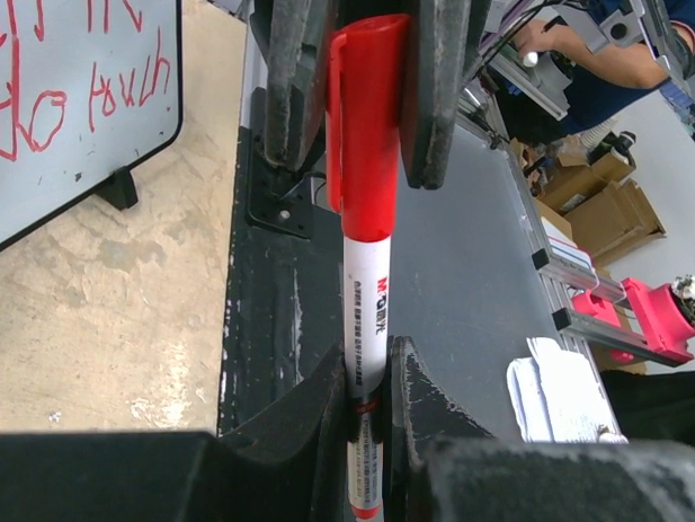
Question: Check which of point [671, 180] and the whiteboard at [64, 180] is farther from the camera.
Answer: I think point [671, 180].

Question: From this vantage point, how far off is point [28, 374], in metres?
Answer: Its depth is about 0.308 m.

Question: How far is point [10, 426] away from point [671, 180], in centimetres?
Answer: Best guess: 296.5 cm.

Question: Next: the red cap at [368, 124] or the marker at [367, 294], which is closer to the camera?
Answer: The red cap is closest.

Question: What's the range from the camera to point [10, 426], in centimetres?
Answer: I'd say 29.0 cm.

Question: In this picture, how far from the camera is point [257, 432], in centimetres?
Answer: Looks like 7.6 cm.

